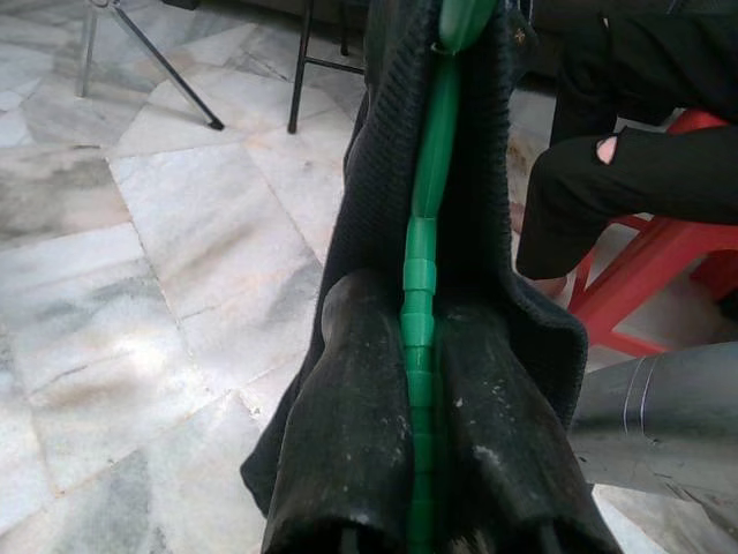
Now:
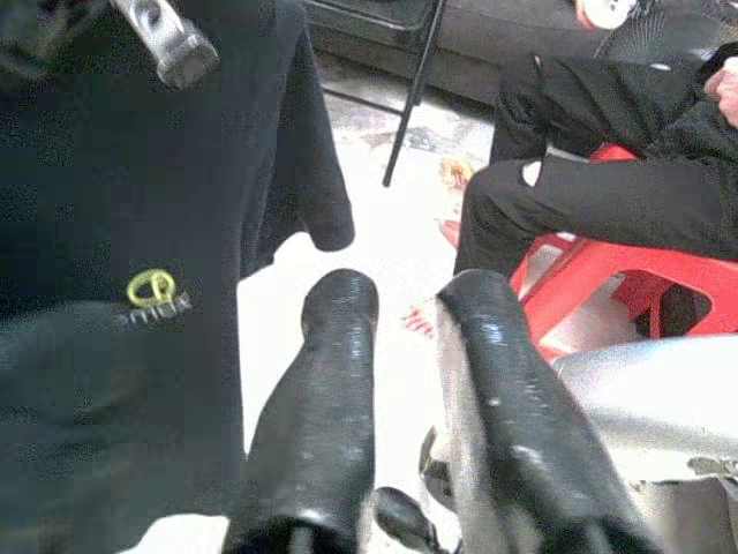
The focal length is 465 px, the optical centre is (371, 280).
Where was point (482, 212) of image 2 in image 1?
[550, 195]
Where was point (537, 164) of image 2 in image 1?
[613, 140]
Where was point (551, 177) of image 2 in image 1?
[629, 153]
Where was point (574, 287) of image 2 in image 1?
[653, 271]
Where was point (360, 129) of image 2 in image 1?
hidden
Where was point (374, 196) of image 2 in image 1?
hidden
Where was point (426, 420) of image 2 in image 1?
hidden
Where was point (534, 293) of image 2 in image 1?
[606, 278]
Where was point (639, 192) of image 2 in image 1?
[735, 164]
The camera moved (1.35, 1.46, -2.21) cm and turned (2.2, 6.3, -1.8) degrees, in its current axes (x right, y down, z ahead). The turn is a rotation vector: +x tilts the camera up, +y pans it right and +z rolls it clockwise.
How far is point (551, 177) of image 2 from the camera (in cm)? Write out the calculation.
Match in image 1: (629, 153)
Lens distortion: small
Corrected for the turn = (629, 153) rotated by (-2.2, -6.3, 1.8) degrees = (567, 185)
Parallax in x = 567 - 551 = 16 px
Pixels from centre = 567 - 371 = 196 px
Depth = (focal length * move right - pixels from centre * move ahead) / parallax = (465 * 1.35 - 196 * (-2.21)) / 16 = (627.75 - (-433.16)) / 16 = 1060.91 / 16 = 66.3 cm
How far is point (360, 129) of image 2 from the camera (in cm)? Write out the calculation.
Match in image 1: hidden, so can't triangulate
Depth by eye: about 145.2 cm
